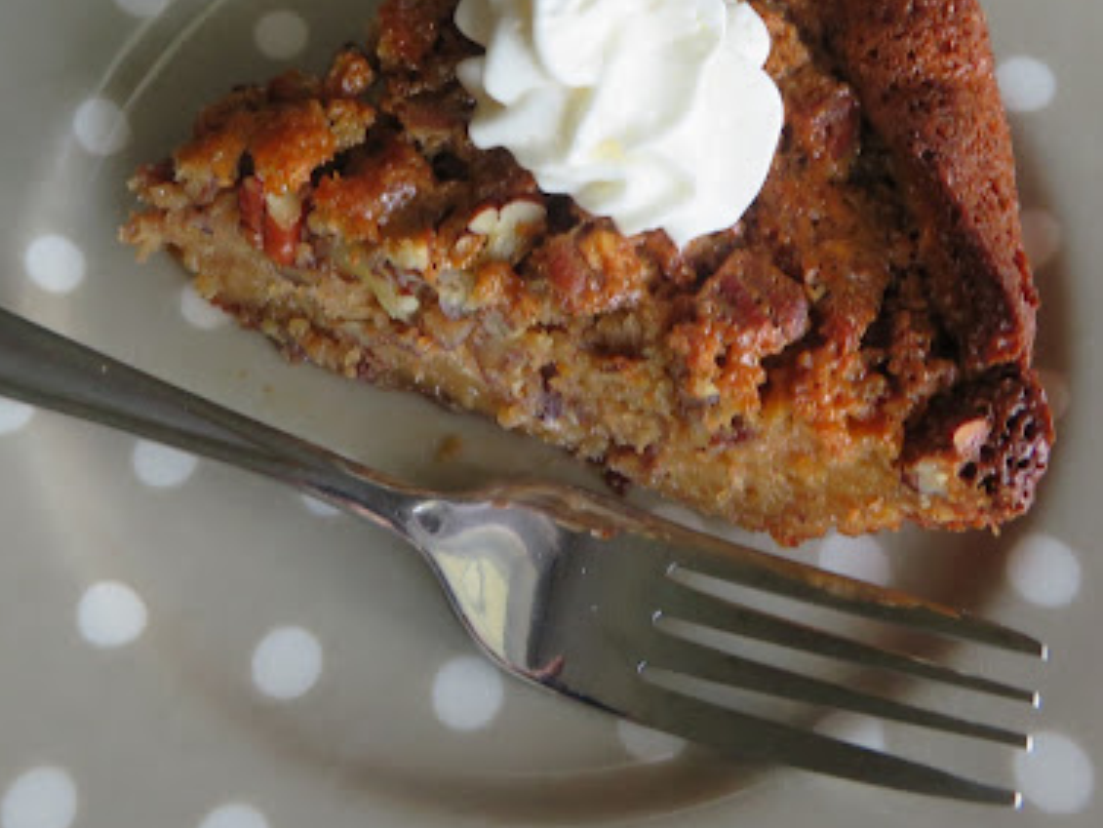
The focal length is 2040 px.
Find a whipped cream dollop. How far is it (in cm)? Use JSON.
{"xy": [618, 65], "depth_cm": 25.2}
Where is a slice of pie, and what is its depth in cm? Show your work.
Position in the image: (650, 326)
Endpoints: (133, 220), (1019, 238)
Size in the image = sqrt((1019 - 133)^2 + (238 - 220)^2) = 886 px
Actual size ≈ 11.5 cm
Depth = focal length * actual size / size in the image = 2040 * 11.5 / 886 = 26.5 cm
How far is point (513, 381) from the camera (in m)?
0.27
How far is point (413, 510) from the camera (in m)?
0.26
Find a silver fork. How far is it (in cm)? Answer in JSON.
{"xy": [478, 548], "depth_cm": 25.9}
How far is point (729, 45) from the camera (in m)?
0.26
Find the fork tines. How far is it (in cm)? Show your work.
Position in the image: (770, 674)
Endpoints: (653, 621), (1028, 738)
Size in the image = sqrt((1028 - 653)^2 + (738 - 621)^2) = 393 px
Actual size ≈ 4.8 cm
Depth = focal length * actual size / size in the image = 2040 * 4.8 / 393 = 24.9 cm
